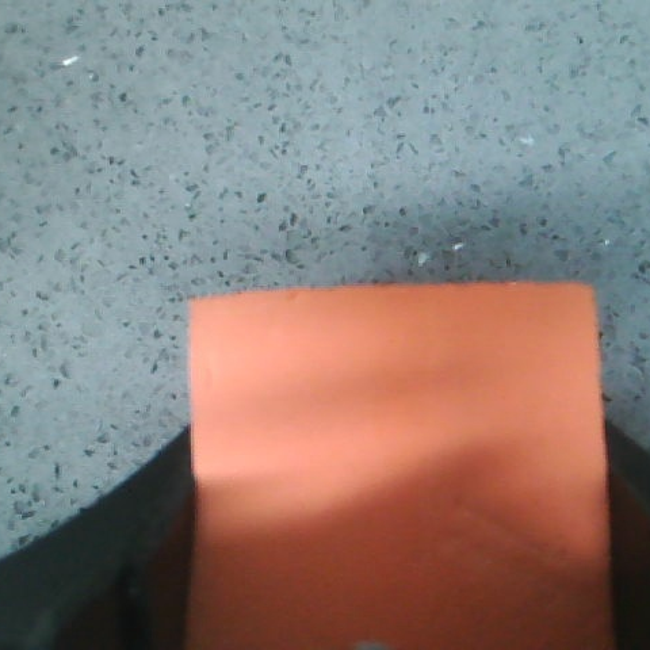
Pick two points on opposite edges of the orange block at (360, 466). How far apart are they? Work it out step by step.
Real size ≈ 5.6 cm
Edges: (194, 466), (605, 466)
Apparent size = 605 − 194 = 411 px
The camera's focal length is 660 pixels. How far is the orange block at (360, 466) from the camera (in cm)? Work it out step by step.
Depth = focal length × real size ÷ apparent size = 660 × 5.6 ÷ 411 = 9.0 cm
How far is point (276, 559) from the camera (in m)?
0.087
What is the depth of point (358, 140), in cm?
17.0
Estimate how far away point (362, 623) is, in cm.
8.6
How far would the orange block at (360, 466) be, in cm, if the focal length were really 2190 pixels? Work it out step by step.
Depth = focal length × real size ÷ apparent size = 2190 × 5.6 ÷ 411 = 29.8 cm
